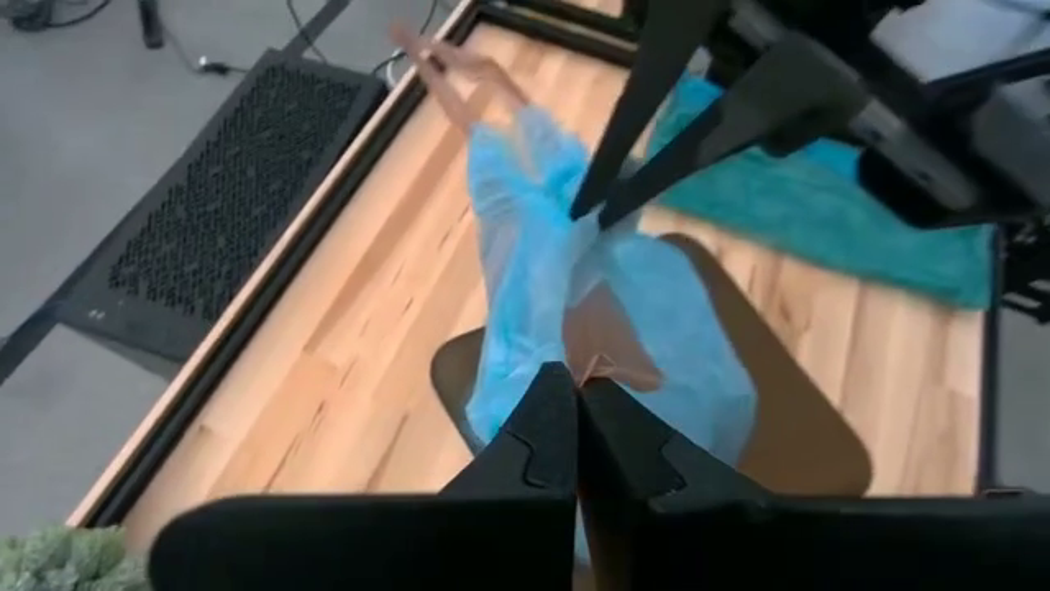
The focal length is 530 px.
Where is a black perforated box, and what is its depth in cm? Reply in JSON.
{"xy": [181, 255], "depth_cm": 79.4}
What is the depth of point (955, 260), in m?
0.619
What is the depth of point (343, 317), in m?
0.561
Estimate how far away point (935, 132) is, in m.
0.155
